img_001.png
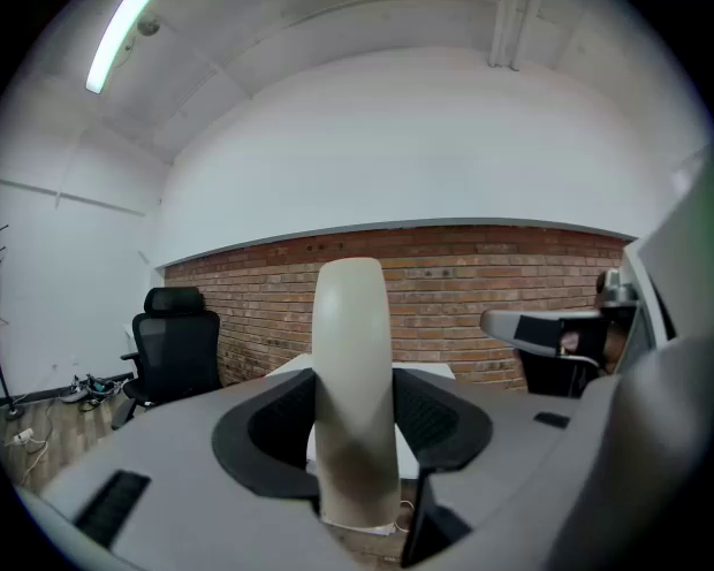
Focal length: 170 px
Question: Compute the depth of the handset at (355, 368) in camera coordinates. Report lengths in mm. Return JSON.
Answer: {"result_mm": 90}

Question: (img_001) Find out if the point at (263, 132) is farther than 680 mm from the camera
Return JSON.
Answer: {"result": true}

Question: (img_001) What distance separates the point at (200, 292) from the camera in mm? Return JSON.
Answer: {"result_mm": 1289}

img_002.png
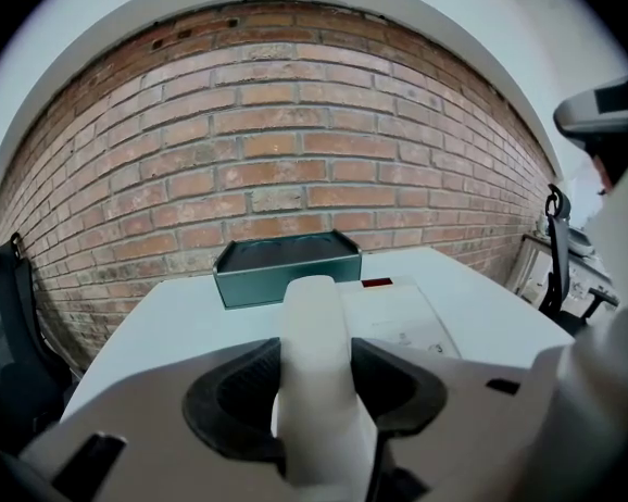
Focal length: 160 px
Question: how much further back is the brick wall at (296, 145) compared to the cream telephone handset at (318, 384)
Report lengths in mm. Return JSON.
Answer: {"result_mm": 239}

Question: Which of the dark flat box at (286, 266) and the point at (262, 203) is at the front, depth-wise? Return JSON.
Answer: {"result": "dark flat box at (286, 266)"}

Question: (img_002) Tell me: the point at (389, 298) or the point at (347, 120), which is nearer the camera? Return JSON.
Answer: {"result": "point at (389, 298)"}

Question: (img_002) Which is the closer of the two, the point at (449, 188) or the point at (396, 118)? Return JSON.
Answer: {"result": "point at (396, 118)"}

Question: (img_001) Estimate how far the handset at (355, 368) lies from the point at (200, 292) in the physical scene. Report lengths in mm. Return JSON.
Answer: {"result_mm": 1881}

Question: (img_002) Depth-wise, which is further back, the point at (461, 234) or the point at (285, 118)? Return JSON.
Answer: {"result": "point at (461, 234)"}

